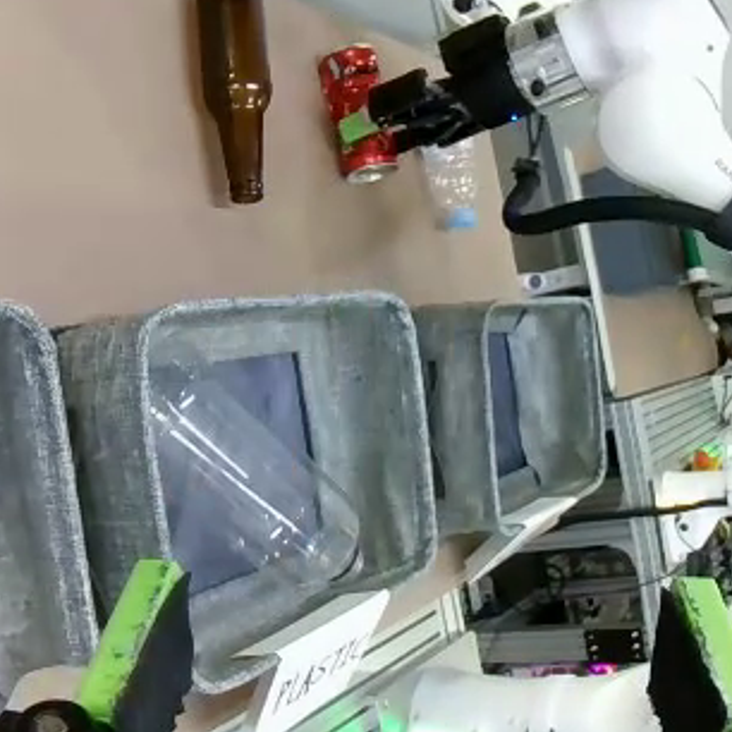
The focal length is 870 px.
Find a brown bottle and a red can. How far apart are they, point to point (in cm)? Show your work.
Brown bottle: pixel (233, 32), depth: about 64.0 cm
Red can: pixel (350, 72), depth: about 79.1 cm
Offset across the image: about 9.1 cm
Depth offset = 79.1 - 64.0 = 15.1 cm
Total distance = sqrt(offset across the image^2 + depth offset^2) = sqrt(9.1^2 + 15.1^2) = 17.6 cm
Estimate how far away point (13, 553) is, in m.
0.43
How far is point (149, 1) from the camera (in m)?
0.63
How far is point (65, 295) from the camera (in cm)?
53.5
